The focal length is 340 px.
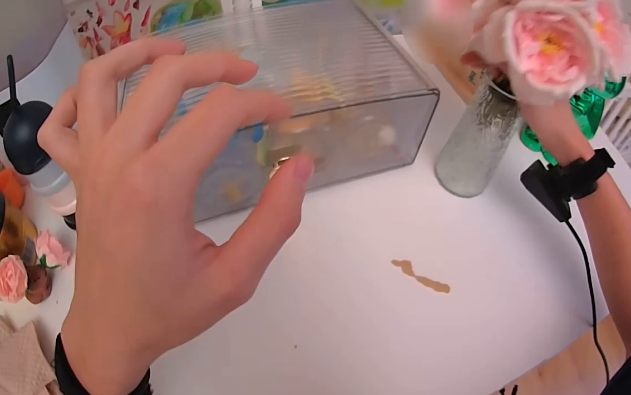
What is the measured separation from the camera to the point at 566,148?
252mm

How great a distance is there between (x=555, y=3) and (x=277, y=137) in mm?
289

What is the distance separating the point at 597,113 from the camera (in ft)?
1.19

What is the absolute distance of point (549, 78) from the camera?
184 millimetres

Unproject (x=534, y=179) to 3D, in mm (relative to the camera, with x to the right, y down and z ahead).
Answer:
(224, -20, 300)

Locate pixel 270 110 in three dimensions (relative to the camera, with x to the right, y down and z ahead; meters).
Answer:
(-0.021, -0.039, 0.150)

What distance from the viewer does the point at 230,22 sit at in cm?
62.8

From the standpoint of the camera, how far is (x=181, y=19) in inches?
23.18

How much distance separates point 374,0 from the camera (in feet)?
2.28

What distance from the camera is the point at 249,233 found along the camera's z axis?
135 mm

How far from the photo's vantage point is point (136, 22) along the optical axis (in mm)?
552

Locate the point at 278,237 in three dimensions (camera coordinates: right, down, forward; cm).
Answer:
(-1.5, 1.7, 14.0)

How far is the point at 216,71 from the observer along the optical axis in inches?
5.68
